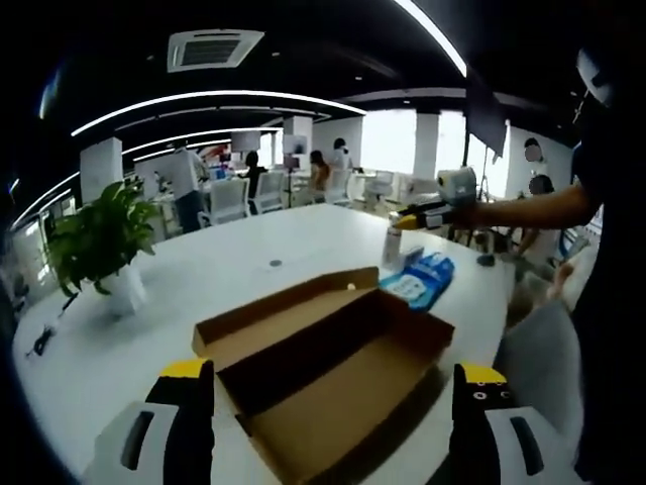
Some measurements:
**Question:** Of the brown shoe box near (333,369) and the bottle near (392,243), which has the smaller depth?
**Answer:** The brown shoe box

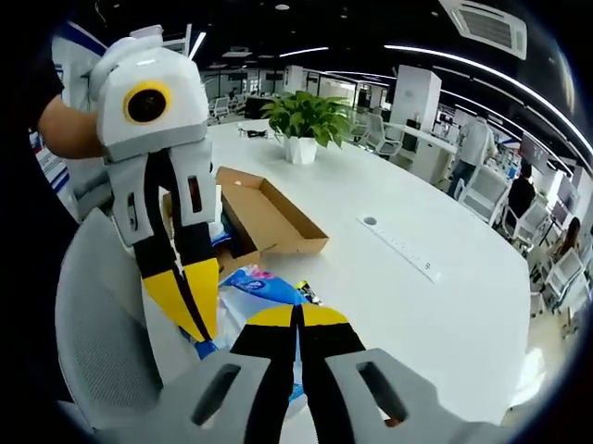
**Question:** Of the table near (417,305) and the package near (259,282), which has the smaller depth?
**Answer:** The package

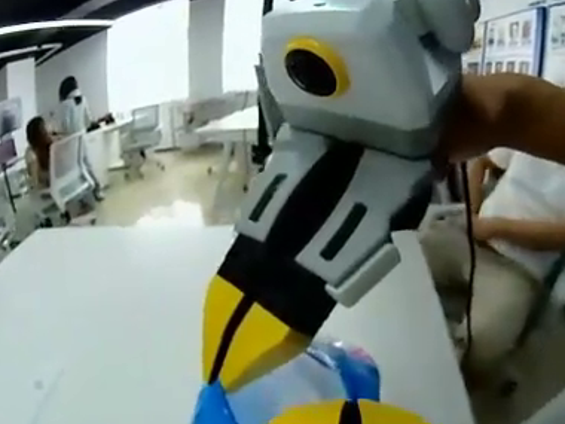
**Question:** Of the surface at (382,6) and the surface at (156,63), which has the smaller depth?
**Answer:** The surface at (382,6)

